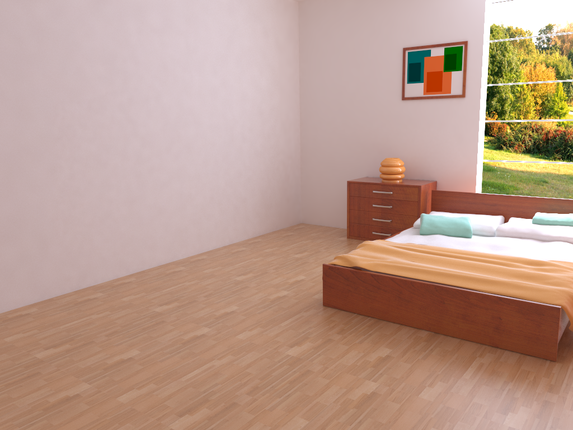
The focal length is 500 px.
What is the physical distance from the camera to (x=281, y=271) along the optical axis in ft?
13.8

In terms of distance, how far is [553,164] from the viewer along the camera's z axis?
625cm

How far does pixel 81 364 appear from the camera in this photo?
104 inches

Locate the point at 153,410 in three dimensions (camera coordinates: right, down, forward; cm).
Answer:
(-59, 87, 220)

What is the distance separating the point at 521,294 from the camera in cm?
266

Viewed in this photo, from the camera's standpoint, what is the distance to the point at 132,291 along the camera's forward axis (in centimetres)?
376

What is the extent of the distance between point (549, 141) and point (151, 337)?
18.1 ft

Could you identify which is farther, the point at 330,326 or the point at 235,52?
the point at 235,52

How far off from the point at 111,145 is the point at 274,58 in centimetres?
228

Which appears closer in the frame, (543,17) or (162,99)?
(162,99)

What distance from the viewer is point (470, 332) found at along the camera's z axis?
2808 millimetres

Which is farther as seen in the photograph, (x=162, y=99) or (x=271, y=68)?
(x=271, y=68)

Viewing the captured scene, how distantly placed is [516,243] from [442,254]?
0.81 metres

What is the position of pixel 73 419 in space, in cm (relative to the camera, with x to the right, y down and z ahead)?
(-92, 88, 214)

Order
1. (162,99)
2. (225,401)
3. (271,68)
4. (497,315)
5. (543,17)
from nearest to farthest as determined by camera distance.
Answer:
(225,401), (497,315), (162,99), (271,68), (543,17)

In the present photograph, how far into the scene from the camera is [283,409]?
2.19m

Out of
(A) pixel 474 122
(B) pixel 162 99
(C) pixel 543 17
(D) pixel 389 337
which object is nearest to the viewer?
(D) pixel 389 337

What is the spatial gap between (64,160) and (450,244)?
294 cm

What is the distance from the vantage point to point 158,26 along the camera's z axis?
165 inches

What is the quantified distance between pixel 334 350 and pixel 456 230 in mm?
1754

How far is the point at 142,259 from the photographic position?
429cm

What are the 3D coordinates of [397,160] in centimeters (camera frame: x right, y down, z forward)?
(112, -55, 500)

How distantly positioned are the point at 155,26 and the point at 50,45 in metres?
0.97
